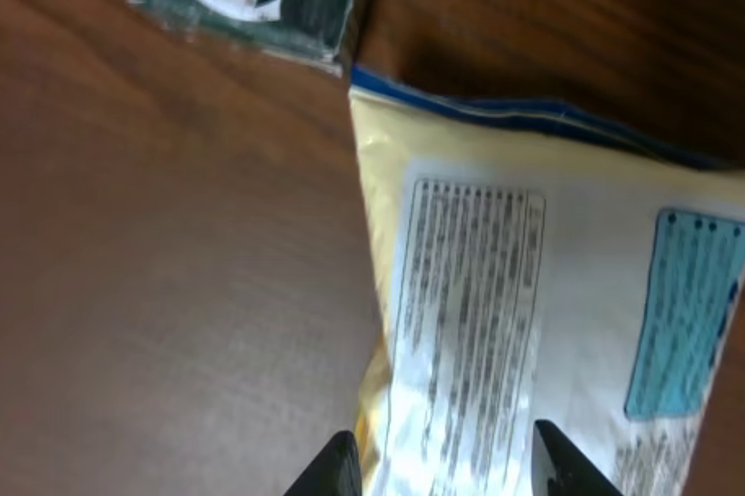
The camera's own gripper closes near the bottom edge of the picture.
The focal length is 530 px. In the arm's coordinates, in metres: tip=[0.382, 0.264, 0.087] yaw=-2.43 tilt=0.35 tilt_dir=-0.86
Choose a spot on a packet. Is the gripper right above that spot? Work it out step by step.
Packet: pixel (564, 234)
Going straight down, the gripper lands at: (432, 402)
Offset right in the picture ≈ 0.034 m
Offset up in the picture ≈ 0.044 m
Picture right, in the arm's axes = (cos(yaw), sin(yaw)) = (cos(-2.43), sin(-2.43)) = (-0.757, -0.653)
Picture up, in the arm's axes = (-sin(yaw), cos(yaw)) = (0.653, -0.757)
Move = offset right · picture right + offset up · picture up = 0.034 · (-0.757, -0.653) + 0.044 · (0.653, -0.757) = (0.003, -0.056) m
New position = tip + move = (0.382, 0.264) + (0.003, -0.056) = (0.385, 0.208) m
Distance to move = √(0.003² + (-0.056)²) = 0.056 m
Lined up (within 0.02 m)? 0.056 ≥ 0.02, so no
